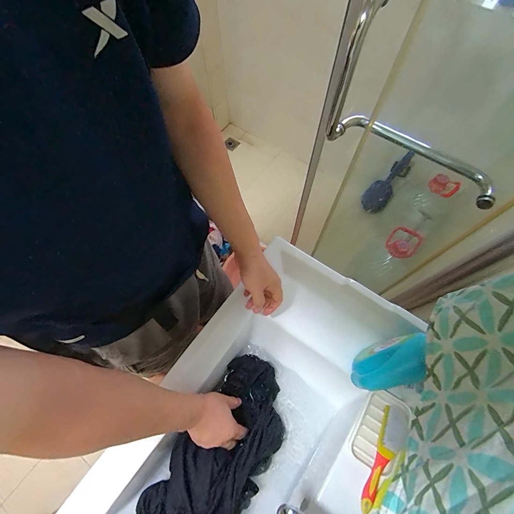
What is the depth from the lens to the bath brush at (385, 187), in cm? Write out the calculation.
Edge pixels: (411, 151), (365, 211)
Real size parallel to the image plane ≈ 41.8 cm
Apparent size = √((411 - 365)² + (211 - 151)²) = 76 px
Focal length ≈ 270 px
Distance from the camera = focal length × real size / apparent size = 270 × 41.8 / 76 = 148.5 cm
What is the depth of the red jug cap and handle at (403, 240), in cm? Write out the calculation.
Edge pixels: (412, 229), (392, 257)
Real size parallel to the image plane ≈ 13.2 cm
Apparent size = √((412 - 392)² + (257 - 229)²) = 34 px
Distance from the camera = focal length × real size / apparent size = 270 × 13.2 / 34 = 104.8 cm
